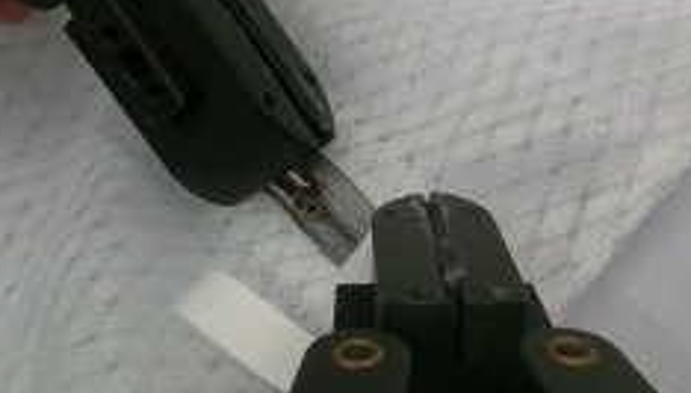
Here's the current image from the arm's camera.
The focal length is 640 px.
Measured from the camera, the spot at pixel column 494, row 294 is 7 centimeters away.
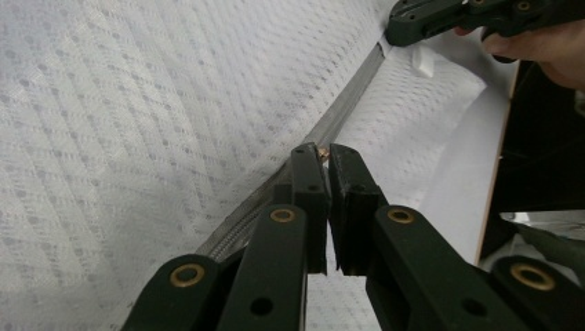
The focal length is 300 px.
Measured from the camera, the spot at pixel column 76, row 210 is 9 centimeters away.
